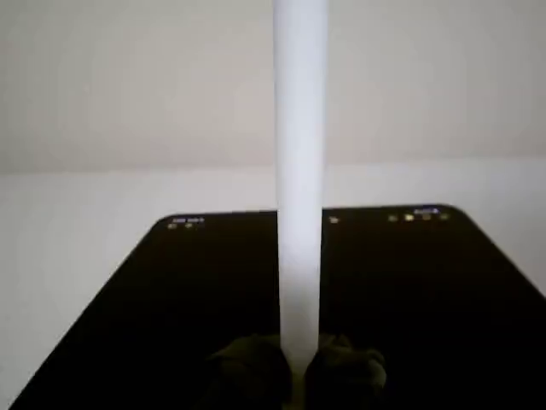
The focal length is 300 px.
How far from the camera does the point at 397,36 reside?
0.275m
